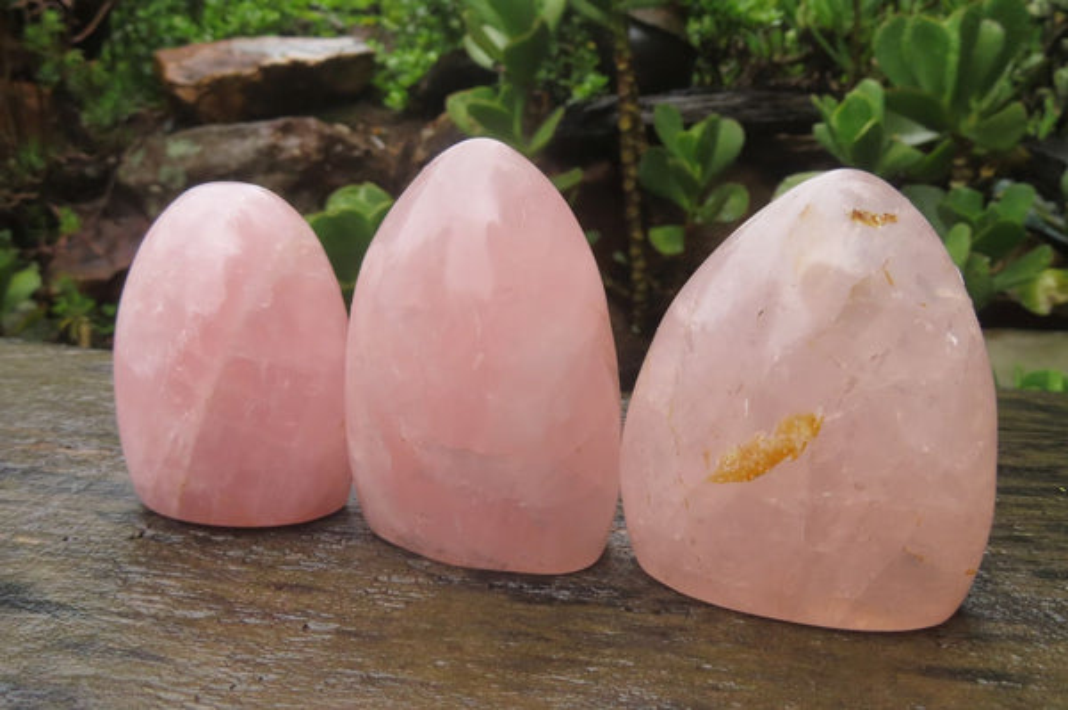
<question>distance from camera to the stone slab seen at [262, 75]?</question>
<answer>Somewhere near 1.246 m.</answer>
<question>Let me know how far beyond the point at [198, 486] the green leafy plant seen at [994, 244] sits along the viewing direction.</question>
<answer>The green leafy plant seen at [994, 244] is farther by 0.232 m.</answer>
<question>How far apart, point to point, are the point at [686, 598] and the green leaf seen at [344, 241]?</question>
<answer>Just about 0.314 m.</answer>
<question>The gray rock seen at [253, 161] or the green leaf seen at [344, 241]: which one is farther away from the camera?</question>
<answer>The gray rock is the farther one.</answer>
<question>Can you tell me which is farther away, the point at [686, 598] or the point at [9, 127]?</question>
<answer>Farther: the point at [9, 127]</answer>
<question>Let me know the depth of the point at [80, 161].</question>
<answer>1.271 m.</answer>
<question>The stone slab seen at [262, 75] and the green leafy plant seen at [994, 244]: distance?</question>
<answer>~0.658 m</answer>
